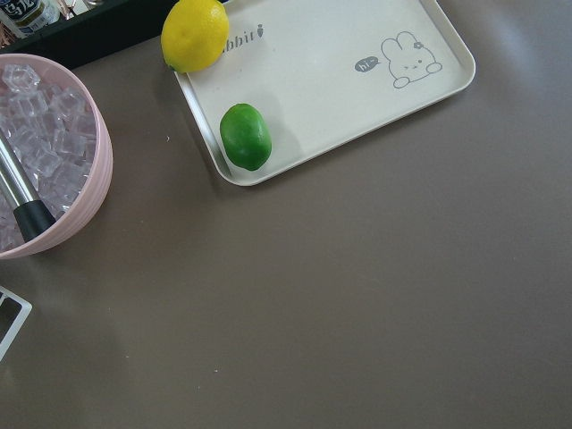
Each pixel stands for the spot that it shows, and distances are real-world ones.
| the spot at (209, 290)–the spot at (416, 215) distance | 0.226m |
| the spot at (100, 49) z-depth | 0.484m |
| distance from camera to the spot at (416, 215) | 0.430m |
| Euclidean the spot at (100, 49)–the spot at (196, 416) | 0.416m |
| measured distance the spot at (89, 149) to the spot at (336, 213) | 0.251m |
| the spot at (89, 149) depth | 0.398m |
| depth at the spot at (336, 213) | 0.435m |
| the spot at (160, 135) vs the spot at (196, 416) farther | the spot at (160, 135) |
